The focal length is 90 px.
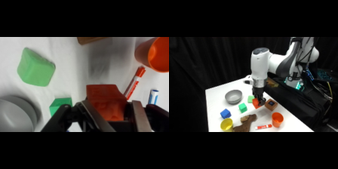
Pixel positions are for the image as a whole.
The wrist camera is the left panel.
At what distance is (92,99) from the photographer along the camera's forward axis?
121 millimetres

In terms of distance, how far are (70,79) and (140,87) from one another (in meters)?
0.220

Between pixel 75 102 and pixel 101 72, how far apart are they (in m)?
0.131

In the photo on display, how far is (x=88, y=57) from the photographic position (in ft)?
0.870

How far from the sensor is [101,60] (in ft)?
0.877

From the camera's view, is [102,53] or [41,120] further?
[41,120]

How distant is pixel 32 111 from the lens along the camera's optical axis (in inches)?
11.27

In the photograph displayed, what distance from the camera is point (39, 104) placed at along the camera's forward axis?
0.322 metres

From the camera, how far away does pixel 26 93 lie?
310 mm

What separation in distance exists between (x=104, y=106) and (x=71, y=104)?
0.618ft

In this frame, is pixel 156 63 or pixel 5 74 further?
pixel 5 74

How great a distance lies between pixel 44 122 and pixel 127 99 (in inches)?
12.14

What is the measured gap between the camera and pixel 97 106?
122 mm

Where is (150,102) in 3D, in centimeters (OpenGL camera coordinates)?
(21.1, -5.3, -29.4)

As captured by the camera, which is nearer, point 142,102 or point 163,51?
point 163,51

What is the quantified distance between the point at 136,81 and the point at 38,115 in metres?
0.355

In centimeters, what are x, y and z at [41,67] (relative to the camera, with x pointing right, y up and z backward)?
(-11.6, 4.8, -24.2)

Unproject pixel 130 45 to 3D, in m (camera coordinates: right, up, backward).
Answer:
(0.125, 0.111, -0.252)

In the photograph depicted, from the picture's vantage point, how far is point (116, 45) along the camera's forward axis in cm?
25.3

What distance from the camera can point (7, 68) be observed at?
0.287 m

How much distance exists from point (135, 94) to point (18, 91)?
389mm

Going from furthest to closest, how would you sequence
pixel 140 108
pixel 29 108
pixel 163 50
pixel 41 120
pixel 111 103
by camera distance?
pixel 41 120, pixel 29 108, pixel 163 50, pixel 111 103, pixel 140 108

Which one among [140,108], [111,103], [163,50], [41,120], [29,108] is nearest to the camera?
[140,108]
